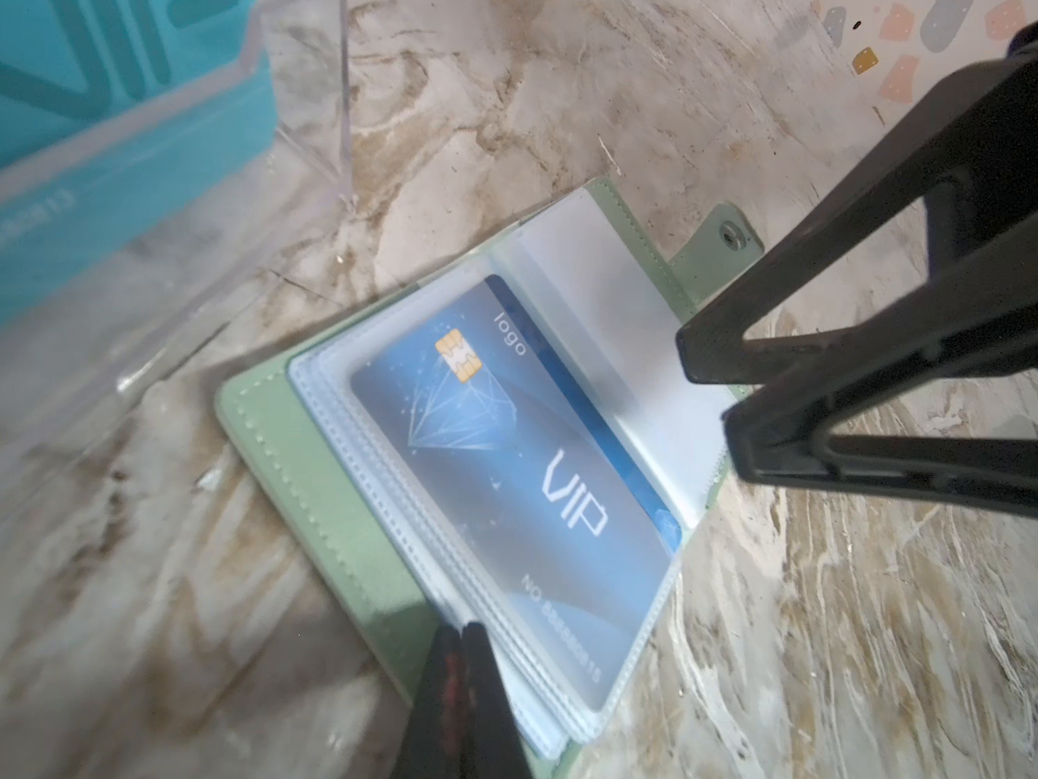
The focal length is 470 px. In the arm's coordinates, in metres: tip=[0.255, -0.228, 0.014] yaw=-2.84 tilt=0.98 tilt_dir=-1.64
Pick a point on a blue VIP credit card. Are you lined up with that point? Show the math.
Blue VIP credit card: pixel (475, 400)
Where the gripper would land if lowered vertically: (438, 658)
Gap right in the image ~ 0.002 m
Gap up in the image ~ 0.050 m
Image right, in the arm's axes = (cos(yaw), sin(yaw)) = (cos(-2.84), sin(-2.84)) = (-0.955, -0.297)
Image up, in the arm's axes = (-sin(yaw), cos(yaw)) = (0.297, -0.955)
Move = gap right * image right + gap up * image up = 0.002 * (-0.955, -0.297) + 0.050 * (0.297, -0.955) = (0.013, -0.048) m
New position = tip + move = (0.255, -0.228) + (0.013, -0.048) = (0.268, -0.276) m
Length of the move = sqrt(0.013**2 + (-0.048)**2) = 0.050 m
Lined up (within 0.02 m)? 0.050 >= 0.02, so no
